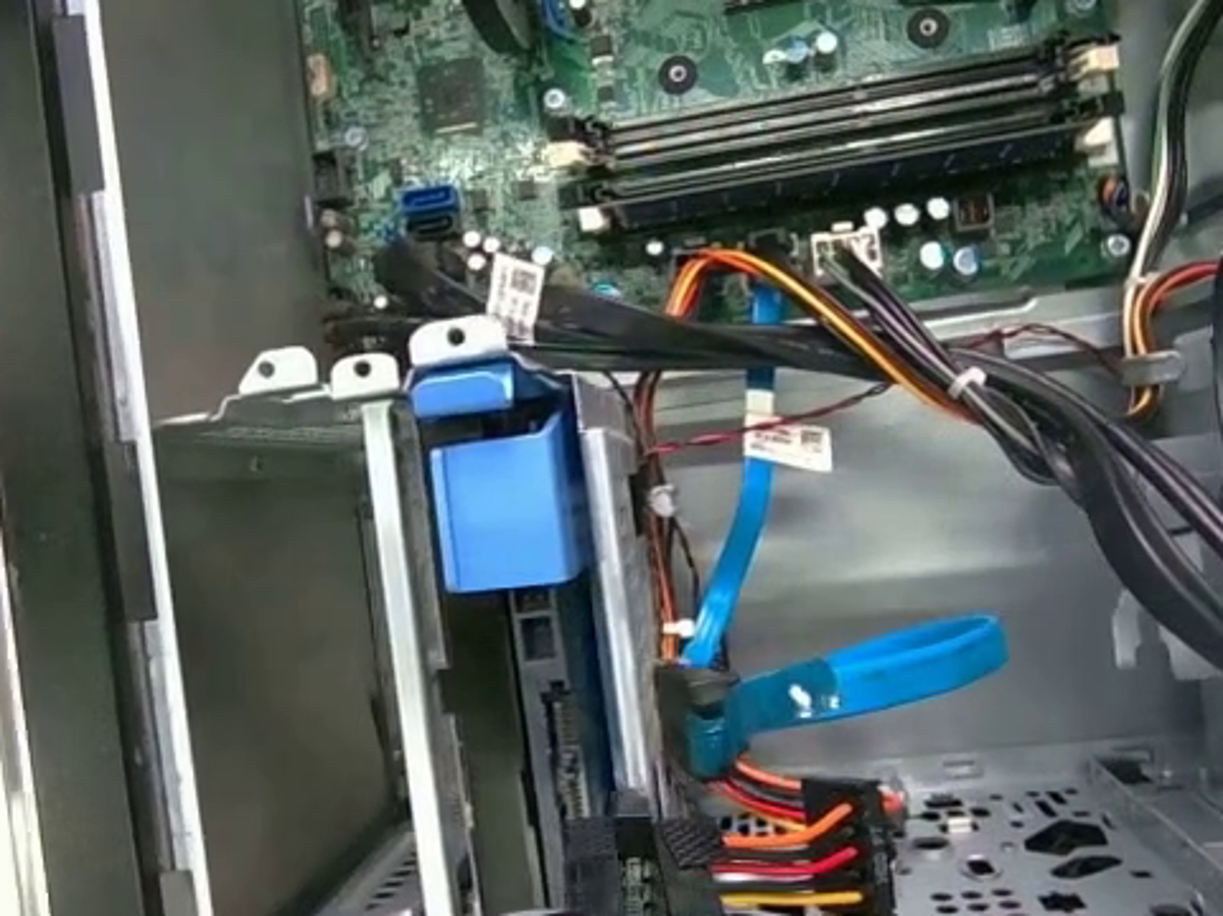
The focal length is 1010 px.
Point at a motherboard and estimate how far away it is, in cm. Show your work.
Pixel: (596, 69)
Edge pixels: (310, 81), (1113, 74)
Apparent size = √((1113 - 310)² + (81 - 74)²) = 803 px
Real size ≈ 24.1 cm
Distance = focal length · real size / apparent size = 1010 · 24.1 / 803 = 30.3 cm
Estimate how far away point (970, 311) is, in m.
0.302
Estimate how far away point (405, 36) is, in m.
0.325
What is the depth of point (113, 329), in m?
0.176
